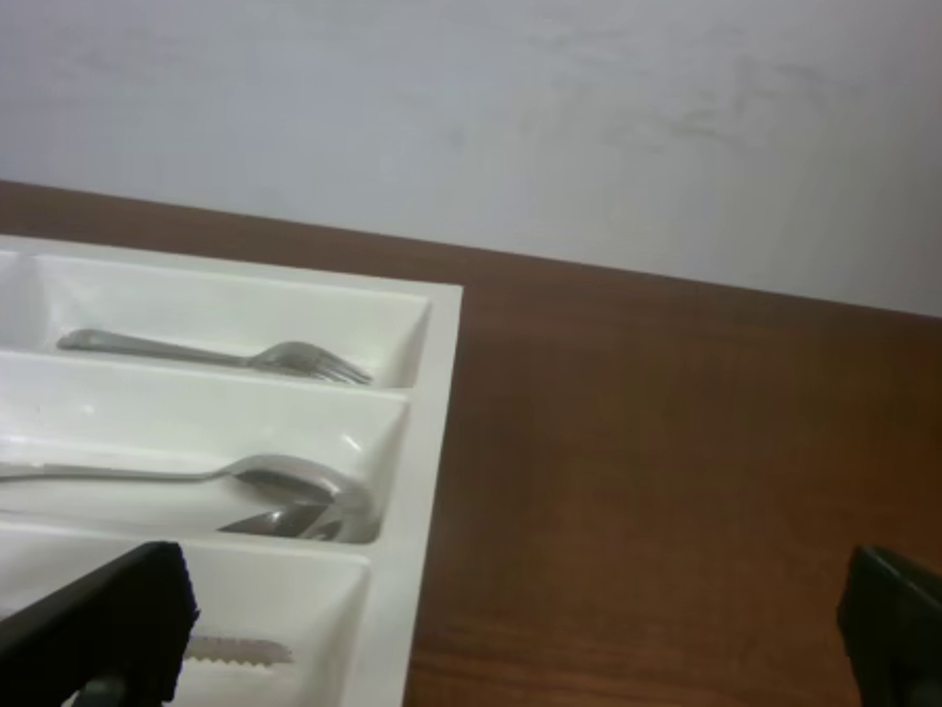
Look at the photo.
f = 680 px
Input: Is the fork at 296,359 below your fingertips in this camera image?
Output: no
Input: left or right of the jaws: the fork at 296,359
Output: left
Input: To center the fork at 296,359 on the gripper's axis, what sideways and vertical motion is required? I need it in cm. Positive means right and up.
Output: [-13.2, -12.1]
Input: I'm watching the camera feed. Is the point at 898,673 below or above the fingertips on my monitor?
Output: below
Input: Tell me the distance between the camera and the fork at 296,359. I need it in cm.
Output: 41.8
